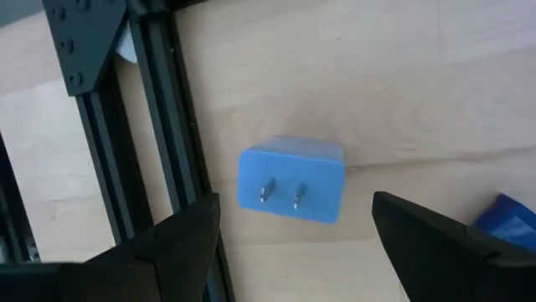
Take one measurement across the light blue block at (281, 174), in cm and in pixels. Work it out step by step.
True size ~ 4.4 cm
Edges: (239, 168), (344, 185)
Apparent size = sqrt((344 - 239)**2 + (185 - 168)**2) = 106 px
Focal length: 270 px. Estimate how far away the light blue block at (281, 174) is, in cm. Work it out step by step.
Depth = focal length * true size / apparent size = 270 * 4.4 / 106 = 11.2 cm
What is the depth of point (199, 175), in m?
0.176
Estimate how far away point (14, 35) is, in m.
0.194
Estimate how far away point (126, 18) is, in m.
0.151
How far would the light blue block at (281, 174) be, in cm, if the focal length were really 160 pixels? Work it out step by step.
Depth = focal length * true size / apparent size = 160 * 4.4 / 106 = 6.6 cm
